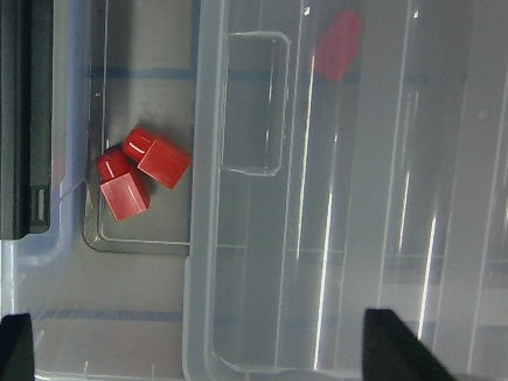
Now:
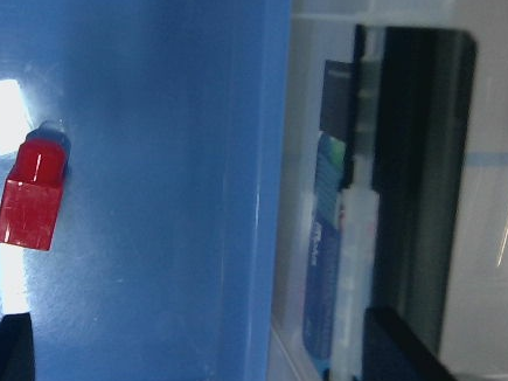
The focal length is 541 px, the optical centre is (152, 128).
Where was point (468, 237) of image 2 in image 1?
[242, 135]
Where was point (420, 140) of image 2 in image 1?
[6, 0]
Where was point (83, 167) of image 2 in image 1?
out of view
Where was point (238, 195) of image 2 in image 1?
hidden
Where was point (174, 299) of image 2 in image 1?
hidden
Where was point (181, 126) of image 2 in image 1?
hidden
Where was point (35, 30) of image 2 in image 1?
out of view
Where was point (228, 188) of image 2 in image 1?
hidden
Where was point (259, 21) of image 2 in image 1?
out of view
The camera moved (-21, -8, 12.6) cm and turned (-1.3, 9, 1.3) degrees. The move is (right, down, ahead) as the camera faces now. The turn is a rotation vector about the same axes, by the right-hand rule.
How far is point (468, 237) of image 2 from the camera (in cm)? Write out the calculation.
Same point in image 1: (242, 135)
Lens distortion: small
Corrected for the turn = (242, 135) rotated by (1.3, -9, -1.3) degrees = (156, 122)
Shift in x = 156 − 468 = -312 px
Pixels from centre = 156 − 152 = 4 px
Depth = (focal length × move right − pixels from centre × move ahead) / shift = (541 × (-21) − 4 × 12.6) / (-312) = (-11361 − 50.4) / (-312) = -11411.4 / (-312) = 36.6 cm
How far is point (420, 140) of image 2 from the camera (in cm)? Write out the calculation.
Same point in image 1: (6, 0)
Lens distortion: small
Corrected for the turn = (6, 0) rotated by (1.3, -9, -1.3) degrees = (-94, -16)
Shift in x = -94 − 420 = -514 px
Pixels from centre = -94 − 152 = -246 px
Depth = (focal length × move right − pixels from centre × move ahead) / shift = (541 × (-21) − (-246) × 12.6) / (-514) = (-11361 − (-3099.6)) / (-514) = -8261.4 / (-514) = 16.1 cm
